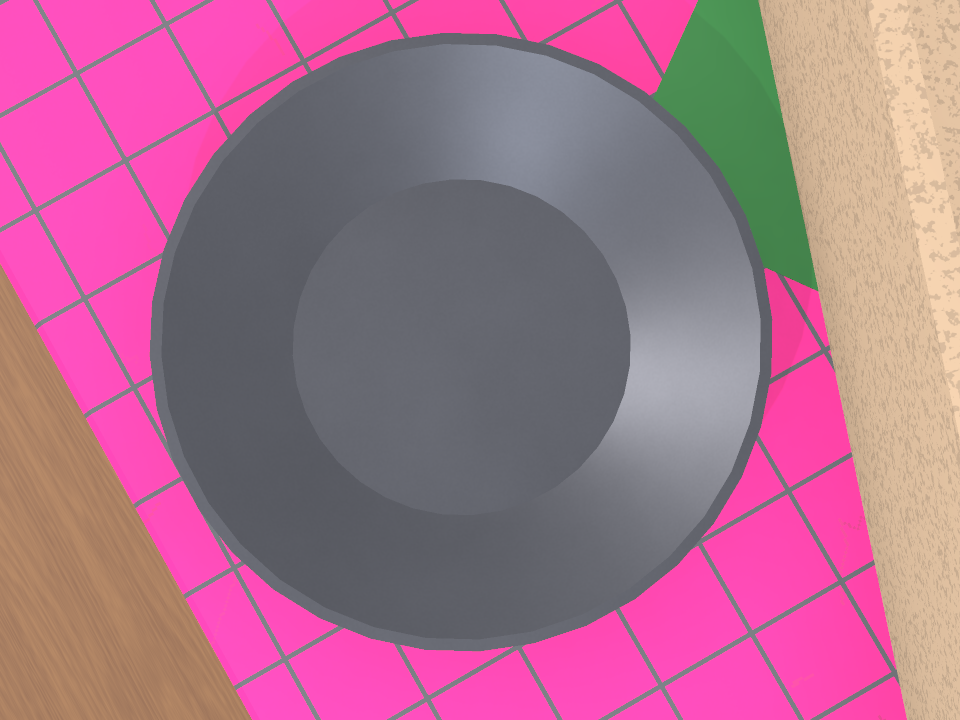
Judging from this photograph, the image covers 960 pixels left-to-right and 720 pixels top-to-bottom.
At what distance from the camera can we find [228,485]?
1.753 feet

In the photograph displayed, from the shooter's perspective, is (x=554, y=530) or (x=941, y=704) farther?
(x=554, y=530)

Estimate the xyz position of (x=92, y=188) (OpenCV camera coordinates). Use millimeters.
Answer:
(-104, -46, 562)

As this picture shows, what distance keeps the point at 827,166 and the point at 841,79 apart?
38mm

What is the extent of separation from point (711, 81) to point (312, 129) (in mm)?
109

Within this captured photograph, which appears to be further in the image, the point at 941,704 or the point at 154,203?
the point at 154,203

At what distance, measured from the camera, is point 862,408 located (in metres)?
0.530

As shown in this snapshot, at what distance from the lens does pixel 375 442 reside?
1.808 ft

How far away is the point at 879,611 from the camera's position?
21.69 inches

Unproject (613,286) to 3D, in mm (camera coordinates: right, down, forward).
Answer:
(35, -20, 556)

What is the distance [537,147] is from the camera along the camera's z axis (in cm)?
55.4

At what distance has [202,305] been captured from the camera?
21.31 inches

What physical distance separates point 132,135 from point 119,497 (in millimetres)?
752

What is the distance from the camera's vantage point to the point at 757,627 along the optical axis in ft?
1.806

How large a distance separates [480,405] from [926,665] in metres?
0.132

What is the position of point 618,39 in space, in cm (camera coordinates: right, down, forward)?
(3.7, -8.7, 56.7)

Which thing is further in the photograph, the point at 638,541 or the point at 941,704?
the point at 638,541

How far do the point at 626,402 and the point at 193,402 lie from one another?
0.113 metres

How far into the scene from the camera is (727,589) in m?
0.551

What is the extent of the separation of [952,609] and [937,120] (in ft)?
0.496

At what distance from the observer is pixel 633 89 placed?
54.1 cm
